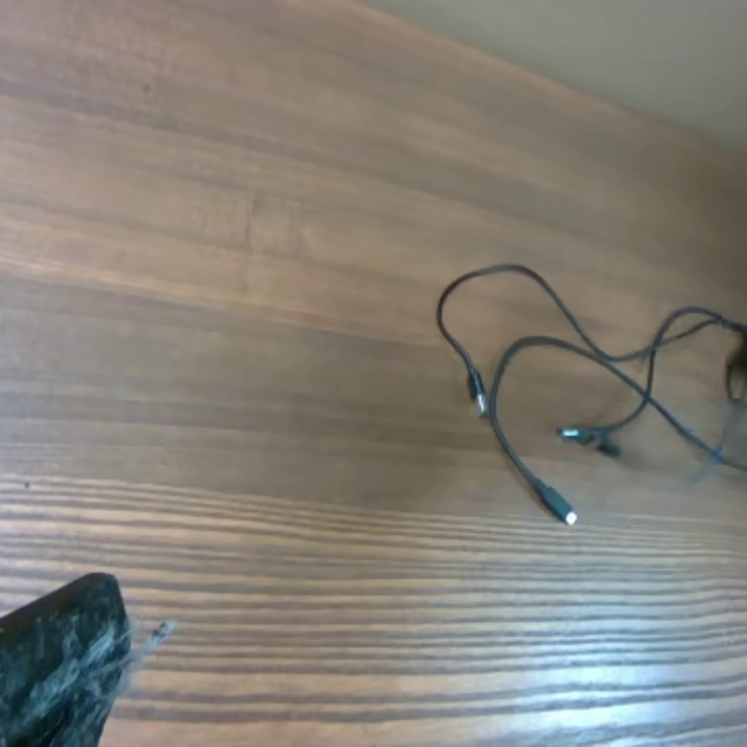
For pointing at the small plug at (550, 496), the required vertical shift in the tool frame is down.
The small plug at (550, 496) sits 388mm from the gripper's fingertips.
